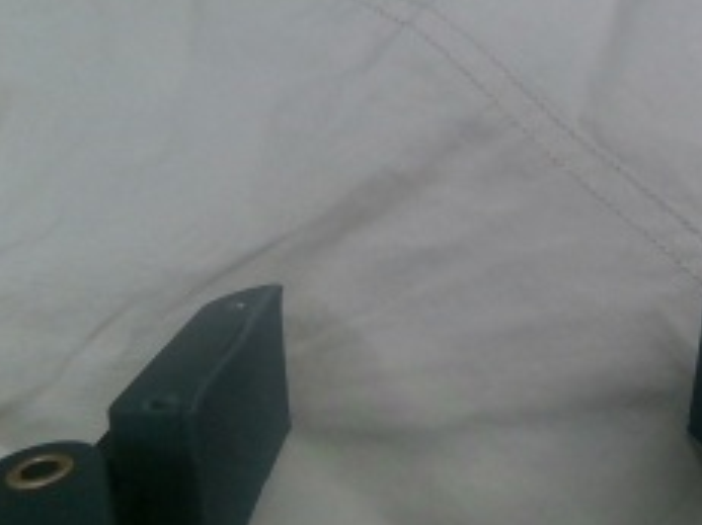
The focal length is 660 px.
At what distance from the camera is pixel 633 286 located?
0.298ft

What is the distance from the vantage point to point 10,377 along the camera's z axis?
0.105 metres

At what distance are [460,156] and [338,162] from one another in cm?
2.3

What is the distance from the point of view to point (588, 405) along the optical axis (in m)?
0.088

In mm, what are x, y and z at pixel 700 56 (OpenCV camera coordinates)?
(71, -42, 128)

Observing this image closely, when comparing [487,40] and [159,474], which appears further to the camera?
[487,40]

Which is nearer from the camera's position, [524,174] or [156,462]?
[156,462]

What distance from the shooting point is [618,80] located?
130 mm

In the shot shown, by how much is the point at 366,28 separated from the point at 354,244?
5.5 cm

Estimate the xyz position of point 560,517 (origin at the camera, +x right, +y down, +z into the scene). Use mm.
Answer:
(30, 36, 89)

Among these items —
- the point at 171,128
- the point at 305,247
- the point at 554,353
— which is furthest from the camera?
the point at 171,128

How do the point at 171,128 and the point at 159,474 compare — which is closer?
the point at 159,474

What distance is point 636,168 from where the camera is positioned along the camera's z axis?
0.117 m

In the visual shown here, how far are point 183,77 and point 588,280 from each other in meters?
0.098

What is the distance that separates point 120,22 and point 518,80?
92mm

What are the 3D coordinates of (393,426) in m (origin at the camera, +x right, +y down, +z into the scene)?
(0.006, 0.023, 0.092)

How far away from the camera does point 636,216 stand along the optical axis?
0.112 meters

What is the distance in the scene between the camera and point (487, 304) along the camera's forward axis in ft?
0.355

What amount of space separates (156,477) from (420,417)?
1.67 inches

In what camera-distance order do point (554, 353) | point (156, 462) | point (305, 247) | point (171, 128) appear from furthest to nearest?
1. point (171, 128)
2. point (305, 247)
3. point (554, 353)
4. point (156, 462)

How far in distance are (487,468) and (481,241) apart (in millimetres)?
40

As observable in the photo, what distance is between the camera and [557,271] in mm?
104

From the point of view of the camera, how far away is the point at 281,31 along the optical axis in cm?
15.2
